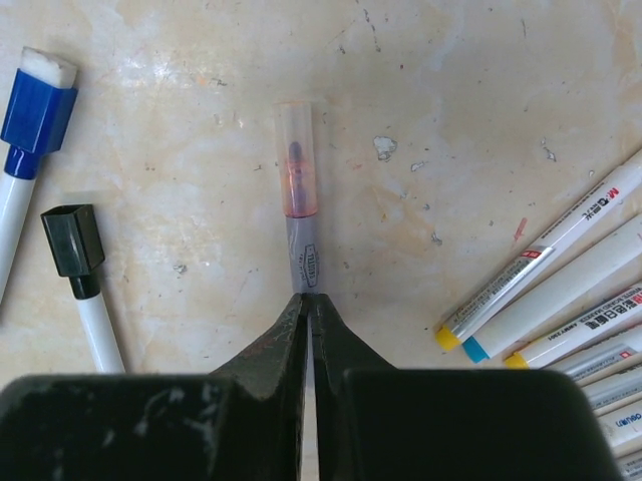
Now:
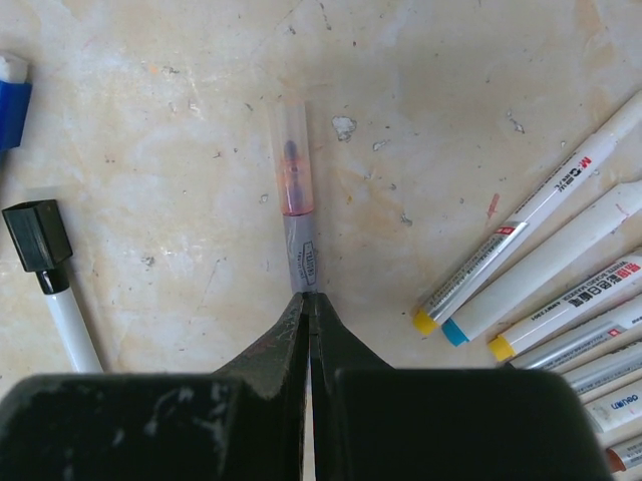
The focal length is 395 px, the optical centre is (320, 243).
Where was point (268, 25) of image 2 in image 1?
[319, 44]
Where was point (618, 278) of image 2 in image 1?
[634, 303]
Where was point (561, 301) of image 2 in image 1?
[577, 322]
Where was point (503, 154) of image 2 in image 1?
[533, 181]
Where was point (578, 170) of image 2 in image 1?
[605, 200]
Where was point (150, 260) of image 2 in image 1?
[183, 268]
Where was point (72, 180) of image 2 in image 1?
[110, 186]
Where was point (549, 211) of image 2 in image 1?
[574, 238]
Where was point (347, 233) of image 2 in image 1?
[379, 250]
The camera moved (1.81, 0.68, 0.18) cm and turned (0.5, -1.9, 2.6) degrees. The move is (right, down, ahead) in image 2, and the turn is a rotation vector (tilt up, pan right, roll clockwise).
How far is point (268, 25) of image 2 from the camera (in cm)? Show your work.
Match in image 1: (319, 44)
Lens distortion: small
Without the rotation = (319, 44) rotated by (-0.5, 1.9, -2.6) degrees = (323, 48)
Parallax in x = 323 - 268 = 55 px
Pixels from centre = 323 - 320 = 3 px
Depth = (focal length * move right - pixels from centre * move ahead) / parallax = (395 * 1.81 - 3 * 0.18) / 55 = (714.95 - 0.54) / 55 = 714.41 / 55 = 13.0 cm
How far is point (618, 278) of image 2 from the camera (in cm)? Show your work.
Match in image 1: (634, 303)
Lens distortion: small
Without the rotation = (634, 303) rotated by (-0.5, 1.9, -2.6) degrees = (659, 293)
Parallax in x = 659 - 618 = 41 px
Pixels from centre = 659 - 320 = 339 px
Depth = (focal length * move right - pixels from centre * move ahead) / parallax = (395 * 1.81 - 339 * 0.18) / 41 = (714.95 - 61.02) / 41 = 653.93 / 41 = 15.9 cm
